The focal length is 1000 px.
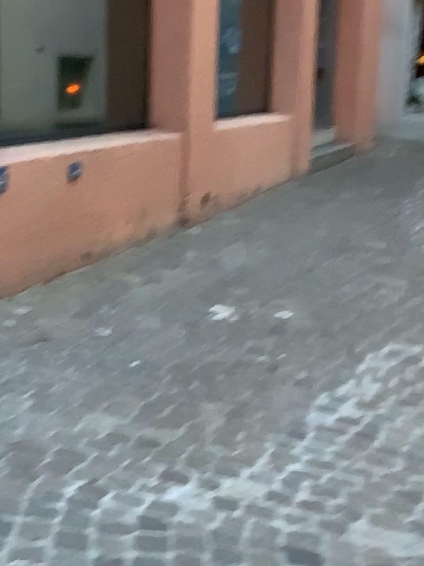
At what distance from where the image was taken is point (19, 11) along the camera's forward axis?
14.2ft

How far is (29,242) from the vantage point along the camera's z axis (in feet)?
15.4

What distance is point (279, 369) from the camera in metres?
3.94

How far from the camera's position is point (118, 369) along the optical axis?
376cm

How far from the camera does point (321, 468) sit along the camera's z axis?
313 cm

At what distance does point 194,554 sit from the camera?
254 cm

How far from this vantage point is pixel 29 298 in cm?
452

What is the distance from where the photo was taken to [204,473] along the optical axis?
300 cm

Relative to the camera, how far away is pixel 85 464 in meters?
2.97
